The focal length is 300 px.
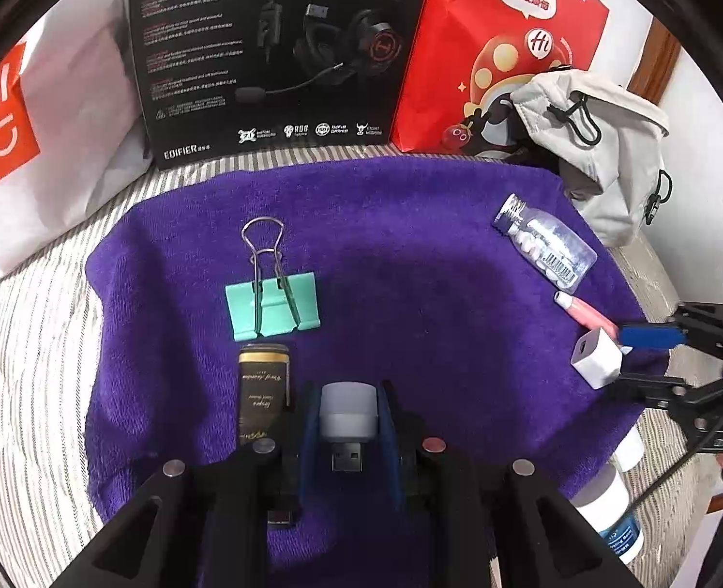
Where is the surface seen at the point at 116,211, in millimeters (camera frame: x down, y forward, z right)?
(-70, 168, -191)

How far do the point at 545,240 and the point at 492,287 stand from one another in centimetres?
5.9

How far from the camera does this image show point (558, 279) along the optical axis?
0.183 metres

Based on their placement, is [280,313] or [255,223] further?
[255,223]

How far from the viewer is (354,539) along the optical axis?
9.2cm

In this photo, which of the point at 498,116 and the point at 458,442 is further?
the point at 498,116

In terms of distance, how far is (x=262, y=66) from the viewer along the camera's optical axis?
16.0 cm

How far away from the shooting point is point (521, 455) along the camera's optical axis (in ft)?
0.403

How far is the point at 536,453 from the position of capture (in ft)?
0.406

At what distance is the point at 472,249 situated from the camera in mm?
192

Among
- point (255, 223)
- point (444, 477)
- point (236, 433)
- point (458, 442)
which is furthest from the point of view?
point (255, 223)

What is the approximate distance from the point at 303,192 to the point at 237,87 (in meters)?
0.111

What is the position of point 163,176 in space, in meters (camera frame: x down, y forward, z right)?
(-0.102, 0.195, -0.164)

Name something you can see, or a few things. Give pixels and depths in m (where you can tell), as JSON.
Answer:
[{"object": "black headset box", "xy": [270, 64], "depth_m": 0.161}, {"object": "white shopping bag", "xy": [37, 122]}, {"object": "red paper bag", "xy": [497, 50]}, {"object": "purple towel", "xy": [400, 248], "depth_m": 0.180}, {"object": "black-and-gold tube", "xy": [263, 389], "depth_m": 0.113}, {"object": "small grey USB light", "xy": [348, 410], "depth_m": 0.103}]

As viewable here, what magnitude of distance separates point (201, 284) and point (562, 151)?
0.289 metres

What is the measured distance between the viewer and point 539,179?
21.8 cm

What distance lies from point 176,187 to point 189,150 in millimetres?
34

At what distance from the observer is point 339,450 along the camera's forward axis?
10.4cm
